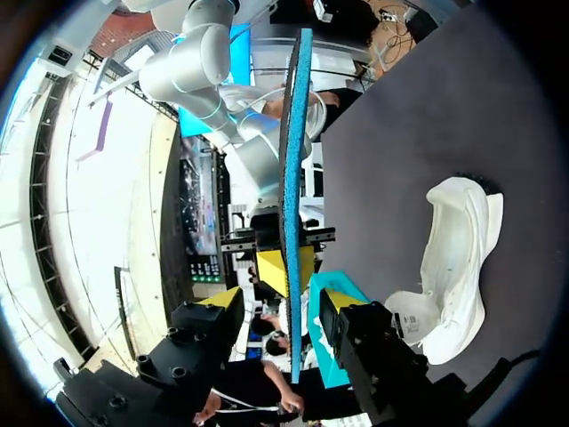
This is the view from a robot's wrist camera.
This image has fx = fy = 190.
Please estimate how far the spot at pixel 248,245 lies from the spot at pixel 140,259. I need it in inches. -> 222.0 in
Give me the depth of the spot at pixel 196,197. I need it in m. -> 6.154 m
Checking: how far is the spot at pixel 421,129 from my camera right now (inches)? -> 10.3 in
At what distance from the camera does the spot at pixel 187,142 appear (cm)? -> 576.7 cm
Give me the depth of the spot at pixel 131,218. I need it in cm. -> 398.4 cm
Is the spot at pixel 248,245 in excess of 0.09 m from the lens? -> Yes
